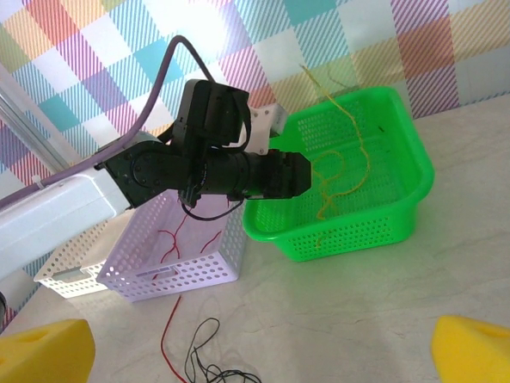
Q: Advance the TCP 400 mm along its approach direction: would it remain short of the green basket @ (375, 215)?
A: no
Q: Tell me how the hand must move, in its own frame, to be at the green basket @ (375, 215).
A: 141 mm to the right, then 115 mm down, then 292 mm forward
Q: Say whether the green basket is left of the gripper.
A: no
